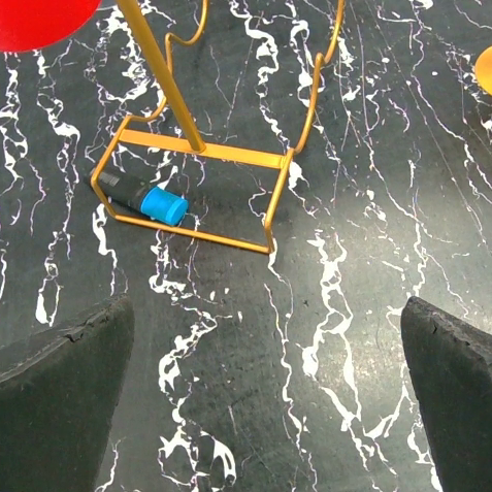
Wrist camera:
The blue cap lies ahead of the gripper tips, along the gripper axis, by 19 cm.
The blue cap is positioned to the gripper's left.
